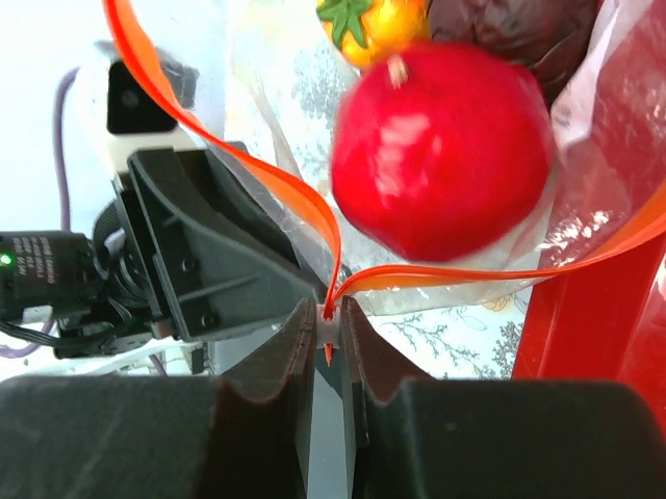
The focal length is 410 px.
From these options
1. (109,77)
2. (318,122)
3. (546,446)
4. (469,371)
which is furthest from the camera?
(318,122)

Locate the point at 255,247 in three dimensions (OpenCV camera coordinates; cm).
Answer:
(-3.2, -0.3, 17.1)

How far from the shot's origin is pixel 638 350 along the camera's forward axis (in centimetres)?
20.5

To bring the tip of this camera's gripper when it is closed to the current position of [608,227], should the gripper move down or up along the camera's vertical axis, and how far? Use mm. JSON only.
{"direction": "up", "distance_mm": 30}

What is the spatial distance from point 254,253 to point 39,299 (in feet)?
0.472

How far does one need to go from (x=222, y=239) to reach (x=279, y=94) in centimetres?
35.4

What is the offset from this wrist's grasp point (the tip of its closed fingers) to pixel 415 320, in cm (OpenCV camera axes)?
(7.2, 3.8, 19.9)

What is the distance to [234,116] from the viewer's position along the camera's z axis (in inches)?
23.72

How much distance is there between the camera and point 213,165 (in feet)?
0.669

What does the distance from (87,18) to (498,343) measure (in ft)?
1.997

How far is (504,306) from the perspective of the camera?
0.273 metres

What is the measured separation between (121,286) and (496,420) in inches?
9.99

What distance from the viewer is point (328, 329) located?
13.7 cm

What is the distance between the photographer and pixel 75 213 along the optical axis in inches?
24.60

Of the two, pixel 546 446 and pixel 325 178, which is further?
pixel 325 178

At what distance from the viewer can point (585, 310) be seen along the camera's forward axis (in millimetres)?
175

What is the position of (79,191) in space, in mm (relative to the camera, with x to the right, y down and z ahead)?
(-386, -95, 616)

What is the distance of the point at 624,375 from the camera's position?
0.697 feet

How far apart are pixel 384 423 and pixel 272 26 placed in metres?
0.516

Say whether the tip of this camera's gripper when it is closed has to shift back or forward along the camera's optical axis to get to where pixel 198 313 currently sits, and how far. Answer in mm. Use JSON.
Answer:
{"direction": "forward", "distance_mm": 46}

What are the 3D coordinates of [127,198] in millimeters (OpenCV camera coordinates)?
(-101, -27, 198)

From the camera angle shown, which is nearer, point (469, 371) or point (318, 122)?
point (469, 371)

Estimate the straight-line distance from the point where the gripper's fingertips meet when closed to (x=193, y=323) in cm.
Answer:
8.0

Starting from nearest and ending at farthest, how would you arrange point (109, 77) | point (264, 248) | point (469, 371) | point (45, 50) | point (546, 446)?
1. point (546, 446)
2. point (264, 248)
3. point (109, 77)
4. point (469, 371)
5. point (45, 50)

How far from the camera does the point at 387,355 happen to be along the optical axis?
0.300 feet

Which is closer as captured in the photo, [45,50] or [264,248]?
[264,248]
